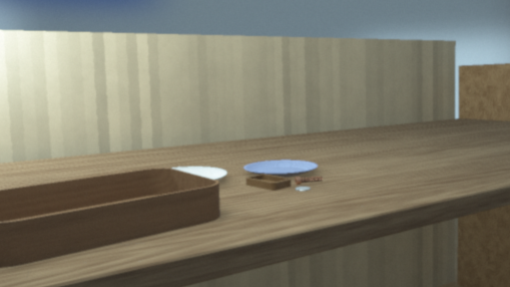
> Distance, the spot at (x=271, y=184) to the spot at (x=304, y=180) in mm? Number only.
63
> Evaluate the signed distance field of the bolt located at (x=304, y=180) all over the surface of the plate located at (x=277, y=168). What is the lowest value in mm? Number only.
34
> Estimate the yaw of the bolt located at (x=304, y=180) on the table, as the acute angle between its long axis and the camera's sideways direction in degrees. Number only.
14
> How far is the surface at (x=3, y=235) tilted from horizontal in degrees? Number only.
90
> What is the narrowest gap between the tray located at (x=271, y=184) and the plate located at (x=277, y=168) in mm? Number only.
8
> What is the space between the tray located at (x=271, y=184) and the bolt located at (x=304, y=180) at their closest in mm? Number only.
10
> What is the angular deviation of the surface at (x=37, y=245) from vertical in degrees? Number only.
0
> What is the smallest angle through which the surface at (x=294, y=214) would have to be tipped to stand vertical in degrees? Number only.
90
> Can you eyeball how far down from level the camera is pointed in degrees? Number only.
7
